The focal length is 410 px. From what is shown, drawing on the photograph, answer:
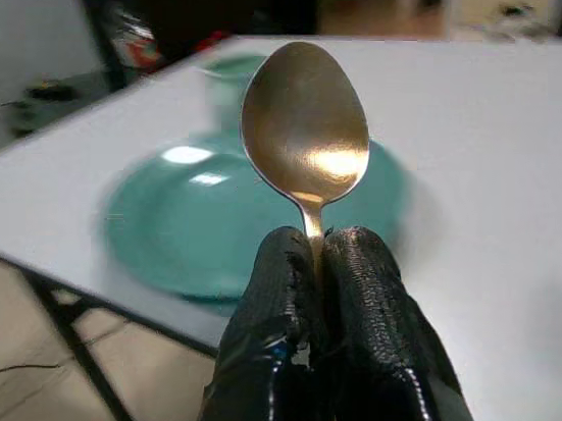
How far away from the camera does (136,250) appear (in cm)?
27.7

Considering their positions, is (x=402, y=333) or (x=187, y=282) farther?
(x=187, y=282)

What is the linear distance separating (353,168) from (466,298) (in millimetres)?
155

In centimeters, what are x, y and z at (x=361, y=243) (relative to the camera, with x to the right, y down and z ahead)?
(1.7, 0.7, 8.7)

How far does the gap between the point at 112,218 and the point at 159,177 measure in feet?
0.212

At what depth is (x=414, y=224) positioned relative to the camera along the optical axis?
0.989ft

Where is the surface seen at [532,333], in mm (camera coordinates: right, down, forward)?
(135, 66, 218)

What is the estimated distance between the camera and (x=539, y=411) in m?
0.186

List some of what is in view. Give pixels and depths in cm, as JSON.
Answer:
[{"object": "gold spoon", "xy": [305, 134], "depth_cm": 13.3}]

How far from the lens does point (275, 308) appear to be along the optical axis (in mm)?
65

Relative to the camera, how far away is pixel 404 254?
0.910 feet

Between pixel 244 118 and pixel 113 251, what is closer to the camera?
pixel 244 118

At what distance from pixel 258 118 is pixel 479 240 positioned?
0.214 metres

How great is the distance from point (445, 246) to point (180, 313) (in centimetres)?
18.0

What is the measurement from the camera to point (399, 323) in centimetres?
6.3

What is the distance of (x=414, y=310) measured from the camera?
6.7cm

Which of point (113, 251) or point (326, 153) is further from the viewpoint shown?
point (113, 251)

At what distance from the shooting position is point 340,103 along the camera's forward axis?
0.447 feet
